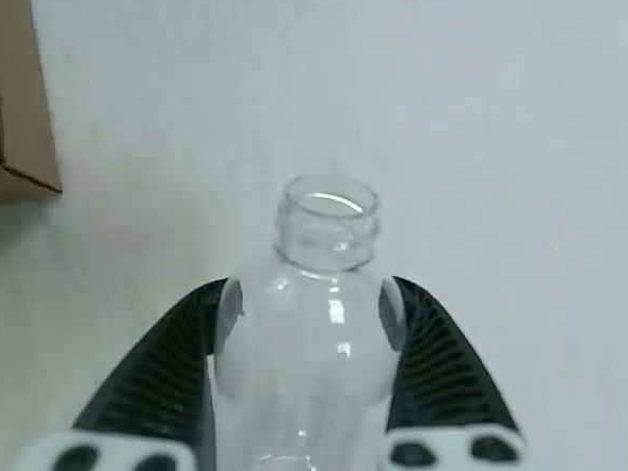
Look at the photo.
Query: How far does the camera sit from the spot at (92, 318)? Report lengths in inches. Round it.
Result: 8
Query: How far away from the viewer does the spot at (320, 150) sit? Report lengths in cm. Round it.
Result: 24
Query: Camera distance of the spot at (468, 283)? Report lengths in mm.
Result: 238
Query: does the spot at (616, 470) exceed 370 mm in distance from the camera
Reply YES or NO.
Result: NO
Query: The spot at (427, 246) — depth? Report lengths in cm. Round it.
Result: 24
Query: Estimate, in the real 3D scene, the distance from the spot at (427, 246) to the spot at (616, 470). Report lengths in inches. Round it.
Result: 6
